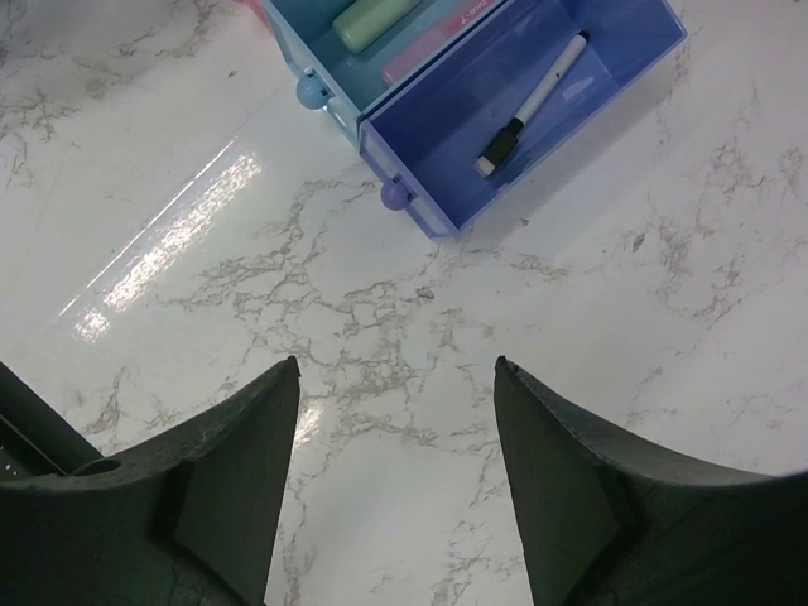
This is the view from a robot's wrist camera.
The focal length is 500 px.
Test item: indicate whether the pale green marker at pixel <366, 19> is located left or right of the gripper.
Left.
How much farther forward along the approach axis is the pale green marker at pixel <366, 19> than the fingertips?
0.241 m.
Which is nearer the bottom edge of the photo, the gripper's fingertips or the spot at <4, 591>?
The spot at <4, 591>.
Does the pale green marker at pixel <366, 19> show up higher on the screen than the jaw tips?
Yes.
